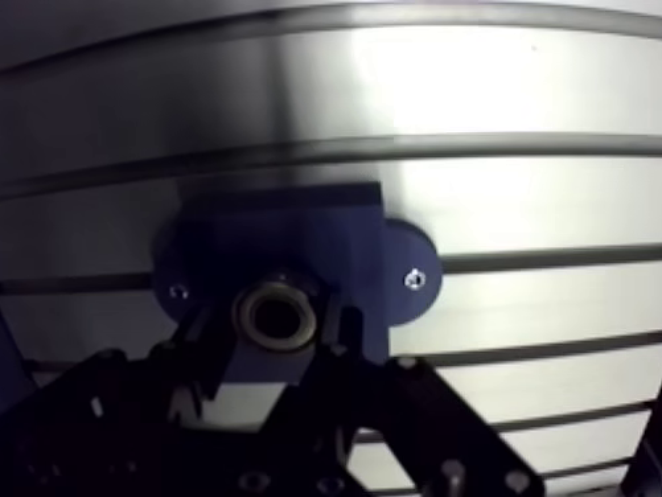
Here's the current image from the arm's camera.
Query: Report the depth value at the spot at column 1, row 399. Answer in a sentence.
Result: It's about 22 cm away.
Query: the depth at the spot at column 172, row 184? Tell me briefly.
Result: 19 cm, roughly.
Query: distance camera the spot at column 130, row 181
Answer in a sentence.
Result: That's 19 cm.
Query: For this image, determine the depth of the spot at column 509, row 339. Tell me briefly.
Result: Maybe 22 cm.
